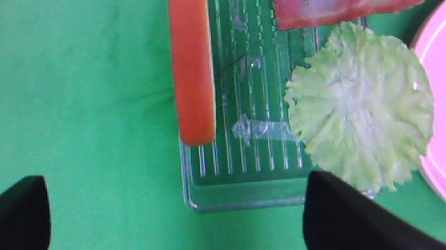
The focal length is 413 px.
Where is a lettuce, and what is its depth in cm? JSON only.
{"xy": [363, 108], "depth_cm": 28.9}
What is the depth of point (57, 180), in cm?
32.3
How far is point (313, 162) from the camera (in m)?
0.327
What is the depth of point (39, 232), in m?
0.111
